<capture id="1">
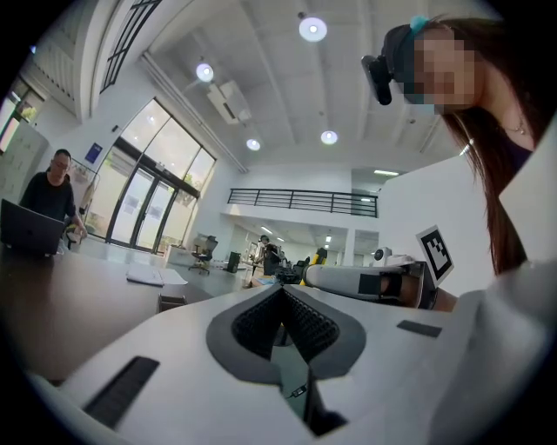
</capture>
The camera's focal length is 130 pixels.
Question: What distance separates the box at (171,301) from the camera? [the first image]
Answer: Roughly 0.32 metres.

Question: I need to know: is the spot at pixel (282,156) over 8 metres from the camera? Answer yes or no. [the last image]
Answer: No.

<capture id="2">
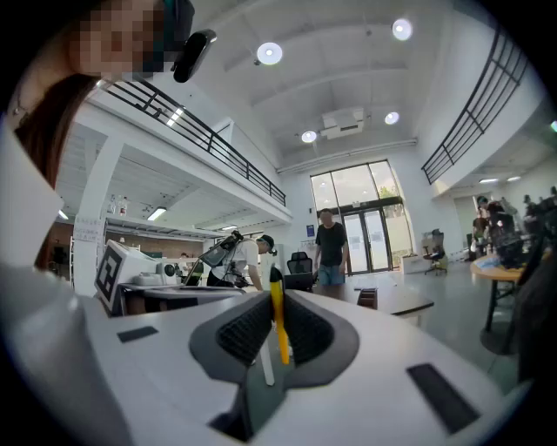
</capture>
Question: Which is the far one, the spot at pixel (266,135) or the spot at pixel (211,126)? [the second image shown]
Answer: The spot at pixel (266,135).

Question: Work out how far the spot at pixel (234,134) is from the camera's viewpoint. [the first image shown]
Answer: Roughly 5.02 metres.

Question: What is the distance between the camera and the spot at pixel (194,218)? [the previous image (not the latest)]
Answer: Roughly 4.27 metres.

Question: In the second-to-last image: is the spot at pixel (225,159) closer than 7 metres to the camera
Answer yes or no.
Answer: Yes.

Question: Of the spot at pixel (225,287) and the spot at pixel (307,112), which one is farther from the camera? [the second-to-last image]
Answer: The spot at pixel (307,112).

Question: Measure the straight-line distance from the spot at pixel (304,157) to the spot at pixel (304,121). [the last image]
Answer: Roughly 1.49 metres.

